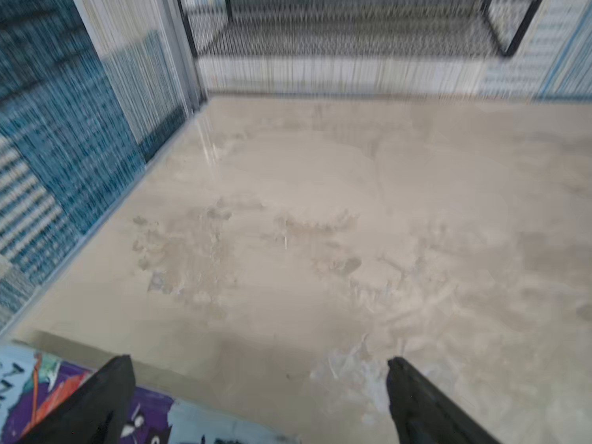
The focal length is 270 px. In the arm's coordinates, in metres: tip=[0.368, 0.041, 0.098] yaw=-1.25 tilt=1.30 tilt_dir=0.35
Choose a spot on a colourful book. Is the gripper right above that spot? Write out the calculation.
Colourful book: at (17, 401)
Spot straight below the gripper: (269, 429)
Gap right in the image ≈ -0.139 m
Gap up in the image ≈ 0.011 m
Image right, in the arm's axes = (cos(yaw), sin(yaw)) = (cos(-1.25), sin(-1.25)) = (0.315, -0.949)
Image up, in the arm's axes = (-sin(yaw), cos(yaw)) = (0.949, 0.315)
Move = gap right × image right + gap up × image up = -0.139 × (0.315, -0.949) + 0.011 × (0.949, 0.315) = (-0.033, 0.135) m
Target = tip + move = (0.368, 0.041) + (-0.033, 0.135) = (0.335, 0.176) m
Distance to move = √((-0.033)² + 0.135²) = 0.139 m
Lined up (within 0.02 m)? 0.139 ≥ 0.02, so no
